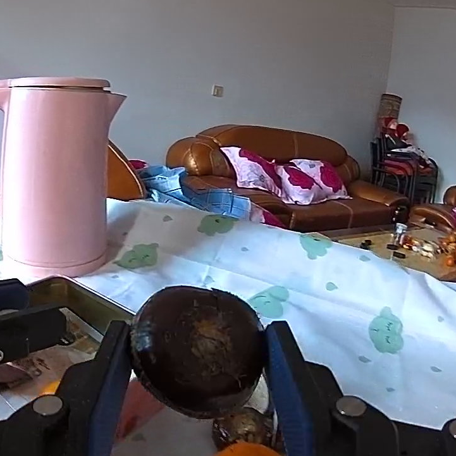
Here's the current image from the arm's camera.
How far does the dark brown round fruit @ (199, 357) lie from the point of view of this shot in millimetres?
~104 mm
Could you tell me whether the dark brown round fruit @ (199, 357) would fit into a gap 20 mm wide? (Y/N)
N
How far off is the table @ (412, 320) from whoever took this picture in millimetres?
~392 mm
